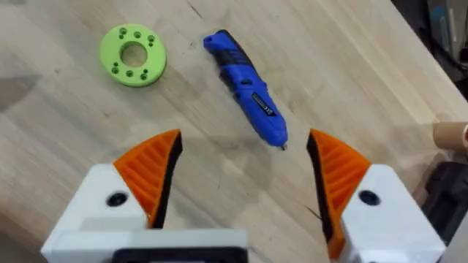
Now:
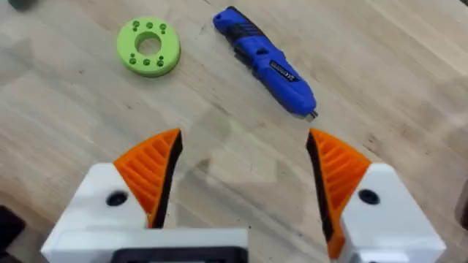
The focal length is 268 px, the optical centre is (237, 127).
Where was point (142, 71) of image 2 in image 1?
[124, 82]
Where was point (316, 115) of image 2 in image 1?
[285, 147]
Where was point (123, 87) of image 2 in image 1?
[102, 93]
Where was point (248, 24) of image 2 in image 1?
[237, 51]
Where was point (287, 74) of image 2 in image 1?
[266, 108]
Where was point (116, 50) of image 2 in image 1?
[98, 56]
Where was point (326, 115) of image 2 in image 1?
[294, 145]
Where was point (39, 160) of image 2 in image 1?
[5, 159]
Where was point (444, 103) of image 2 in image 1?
[397, 146]
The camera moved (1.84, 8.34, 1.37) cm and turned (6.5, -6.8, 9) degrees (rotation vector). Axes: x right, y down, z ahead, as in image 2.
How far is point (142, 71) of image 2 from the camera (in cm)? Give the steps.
In image 1: (124, 82)
Lens distortion: small
Without the rotation = (124, 82) rotated by (-6.5, 6.8, -9) degrees = (158, 129)
Shift in y = 129 − 71 = 58 px
Pixels from centre = 129 − 127 = 2 px
Depth = (focal length × move down − pixels from centre × move ahead) / shift = (268 × 8.34 − 2 × 1.37) / 58 = (2235.12 − 2.74) / 58 = 2232.38 / 58 = 38.5 cm
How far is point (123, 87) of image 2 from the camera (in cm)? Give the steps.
In image 1: (102, 93)
Lens distortion: small
Without the rotation = (102, 93) rotated by (-6.5, 6.8, -9) degrees = (139, 142)
Shift in y = 142 − 87 = 55 px
Pixels from centre = 142 − 127 = 15 px
Depth = (focal length × move down − pixels from centre × move ahead) / shift = (268 × 8.34 − 15 × 1.37) / 55 = (2235.12 − 20.55) / 55 = 2214.57 / 55 = 40.3 cm
